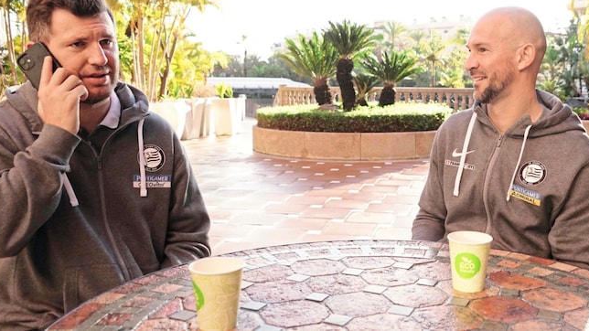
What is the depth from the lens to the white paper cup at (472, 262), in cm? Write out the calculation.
Edge pixels: (469, 231), (469, 293)
Physical span parallel to the image plane ≈ 13.5 cm
Span in pixels = 293 - 231 = 62 px
Focal length ≈ 560 px
Depth = focal length · physical span / span in pixels = 560 · 13.5 / 62 = 121.9 cm
